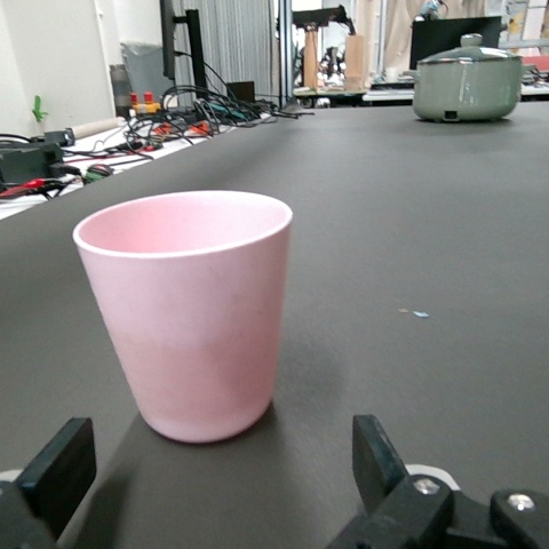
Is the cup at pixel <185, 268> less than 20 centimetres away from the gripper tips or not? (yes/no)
yes
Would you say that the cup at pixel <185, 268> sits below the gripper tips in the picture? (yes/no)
no
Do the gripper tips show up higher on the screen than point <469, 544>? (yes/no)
yes
